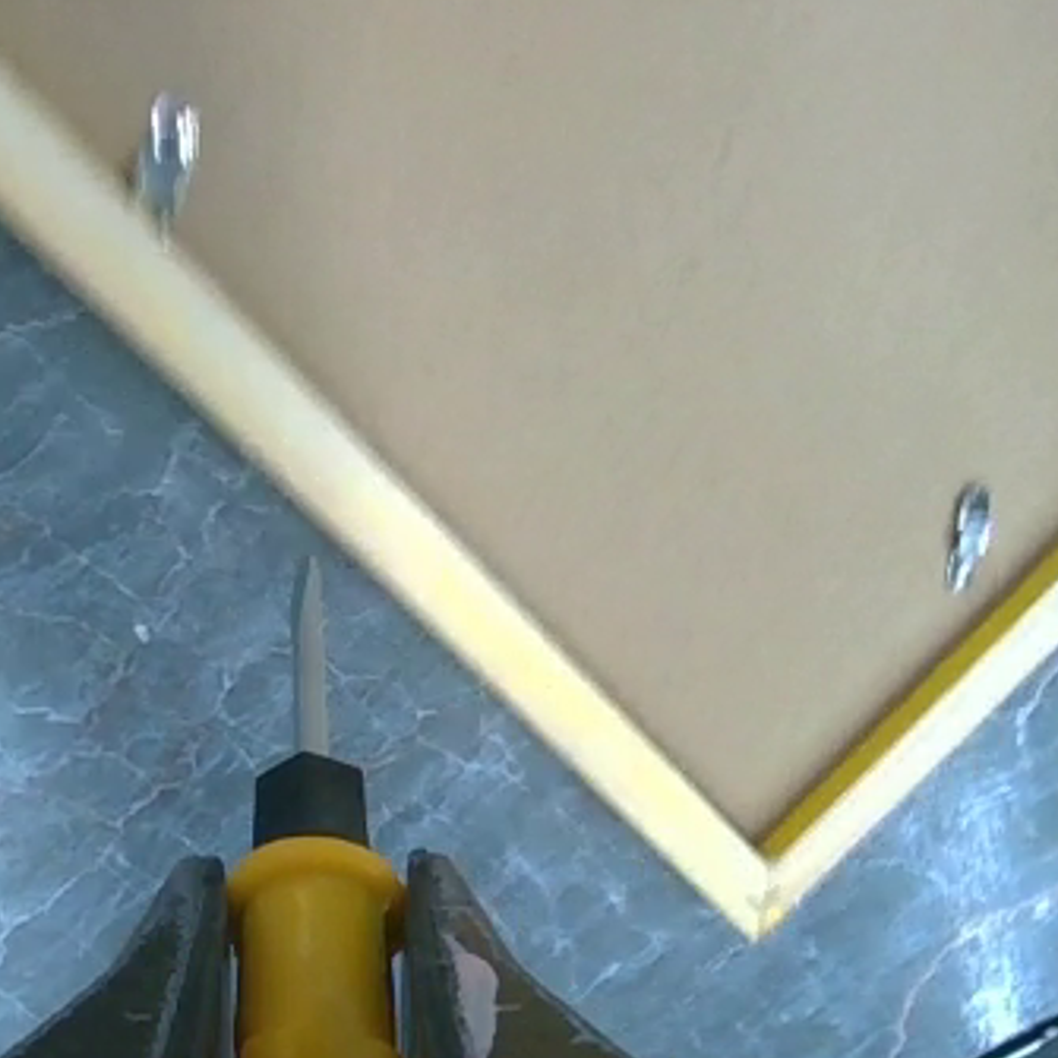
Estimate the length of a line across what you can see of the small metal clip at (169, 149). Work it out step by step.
Actual span ≈ 1.9 cm
Opposite edges: (151, 215), (183, 99)
Span in pixels = √((183 - 151)² + (215 - 99)²) = 120 px
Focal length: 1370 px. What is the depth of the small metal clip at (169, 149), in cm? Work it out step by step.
Depth = focal length × actual span / span in pixels = 1370 × 1.9 / 120 = 21.7 cm
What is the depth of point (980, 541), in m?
0.309
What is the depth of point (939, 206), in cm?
27.3
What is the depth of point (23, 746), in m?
0.268
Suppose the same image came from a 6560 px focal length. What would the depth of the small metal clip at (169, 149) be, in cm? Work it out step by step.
Depth = focal length × actual span / span in pixels = 6560 × 1.9 / 120 = 103.9 cm
